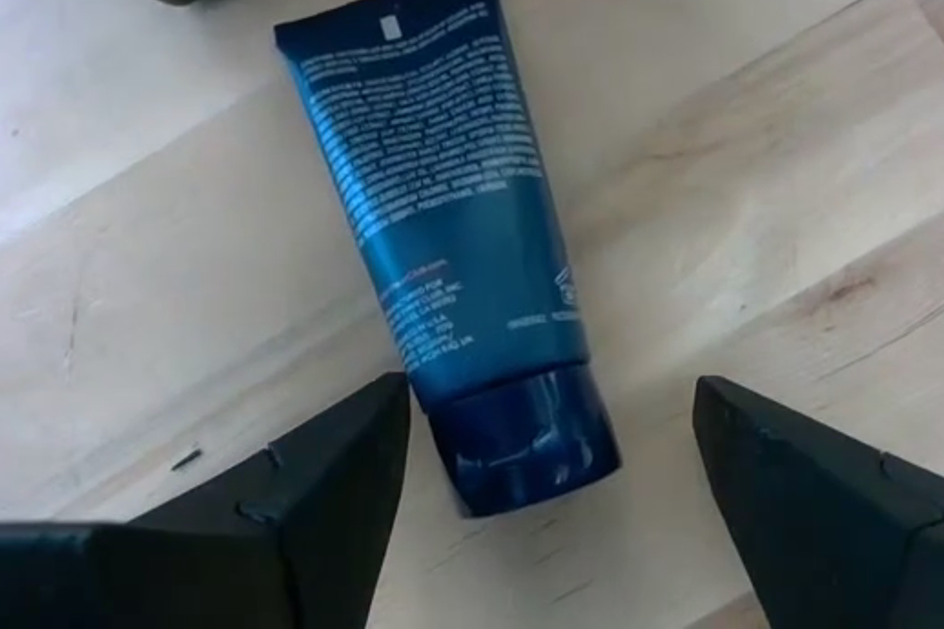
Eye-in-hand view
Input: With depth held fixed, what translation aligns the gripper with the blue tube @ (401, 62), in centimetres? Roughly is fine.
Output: 3 to the left; 6 up
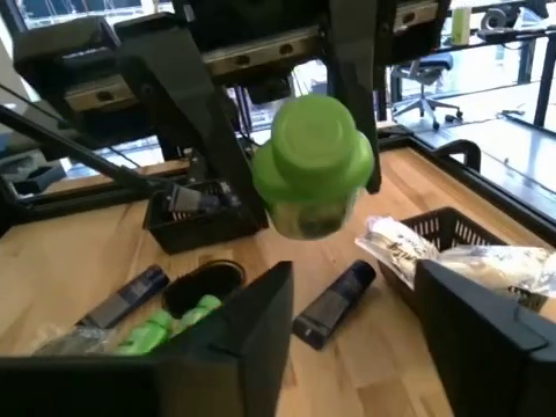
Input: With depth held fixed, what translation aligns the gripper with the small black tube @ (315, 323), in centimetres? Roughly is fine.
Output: 2 to the left; 17 down
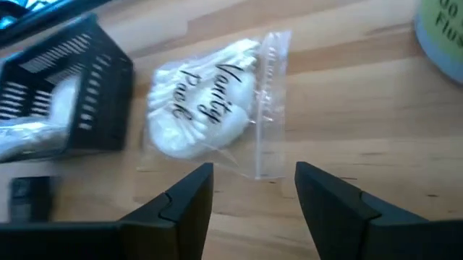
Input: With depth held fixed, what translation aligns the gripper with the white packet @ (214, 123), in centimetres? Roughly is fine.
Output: 2 to the left; 1 up
